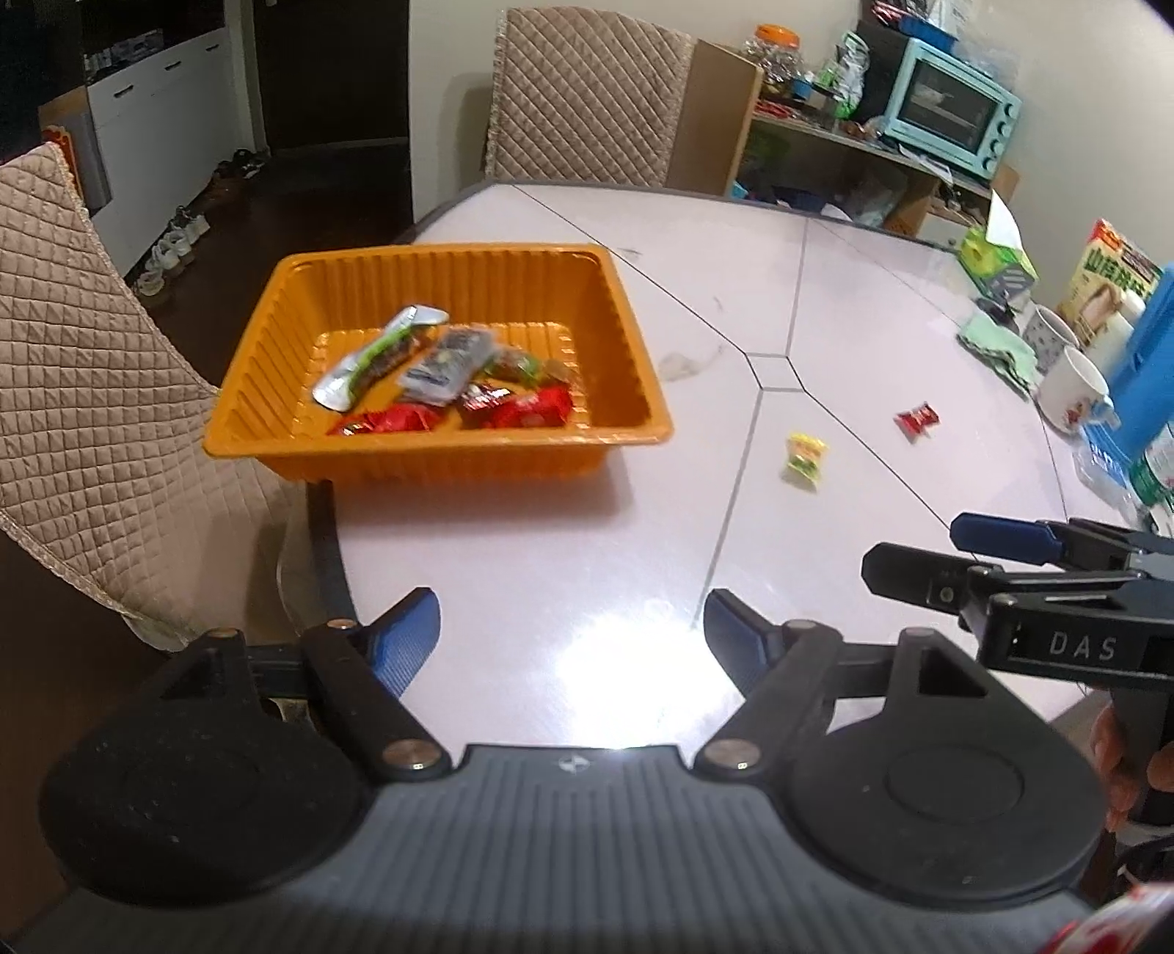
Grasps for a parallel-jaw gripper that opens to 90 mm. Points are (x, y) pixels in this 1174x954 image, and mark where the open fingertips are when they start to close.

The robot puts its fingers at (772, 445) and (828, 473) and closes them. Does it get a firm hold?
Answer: Yes

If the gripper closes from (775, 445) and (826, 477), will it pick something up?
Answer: Yes

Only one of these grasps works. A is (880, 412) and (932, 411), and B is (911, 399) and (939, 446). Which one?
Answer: B

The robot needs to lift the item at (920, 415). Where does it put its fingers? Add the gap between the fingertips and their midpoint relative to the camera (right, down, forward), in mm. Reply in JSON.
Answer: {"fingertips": [[903, 407], [928, 443]], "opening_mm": 44, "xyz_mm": [321, -36, 438]}

